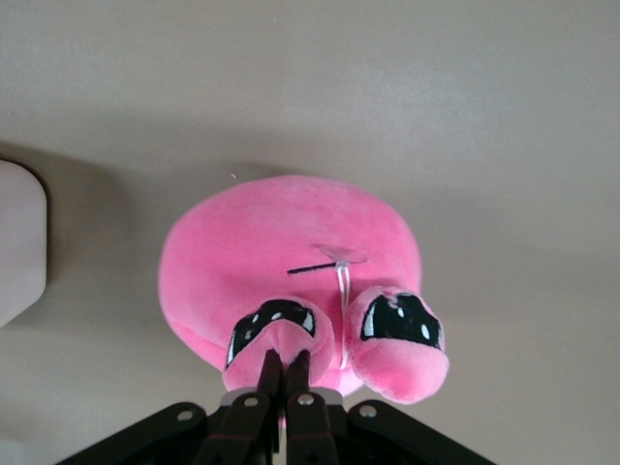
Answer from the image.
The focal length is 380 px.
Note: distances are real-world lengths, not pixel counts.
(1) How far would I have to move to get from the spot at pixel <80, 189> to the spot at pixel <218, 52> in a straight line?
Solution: 238 millimeters.
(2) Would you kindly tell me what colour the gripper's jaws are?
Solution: The gripper's jaws are black.
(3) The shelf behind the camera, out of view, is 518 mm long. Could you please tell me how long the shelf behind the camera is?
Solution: 518 mm long
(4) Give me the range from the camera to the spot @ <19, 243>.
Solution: 393 millimeters.
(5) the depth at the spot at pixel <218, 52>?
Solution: 405 millimeters.
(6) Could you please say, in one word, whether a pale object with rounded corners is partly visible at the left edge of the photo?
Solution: Yes
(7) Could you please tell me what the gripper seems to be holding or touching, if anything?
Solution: The gripper's tips appear to be touching or pinching the lower part of a soft, rounded pink plush toy.
